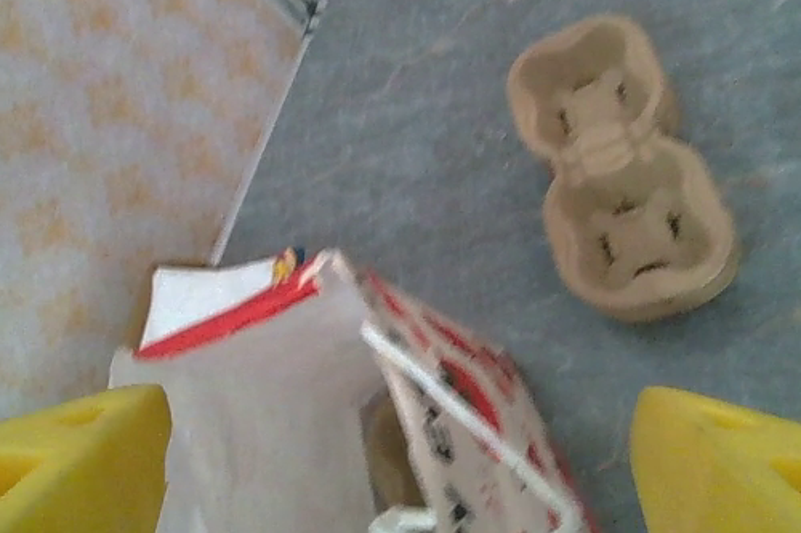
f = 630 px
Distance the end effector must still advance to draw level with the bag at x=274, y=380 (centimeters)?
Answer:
The remaining forward travel before the fingers are even with the bag at x=274, y=380 is 21.6 centimeters.
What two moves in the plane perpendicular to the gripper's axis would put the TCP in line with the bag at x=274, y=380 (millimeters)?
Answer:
The in-plane displacement from the gripper axis to the bag at x=274, y=380 amounts to 76 millimeters left and 198 millimeters down.
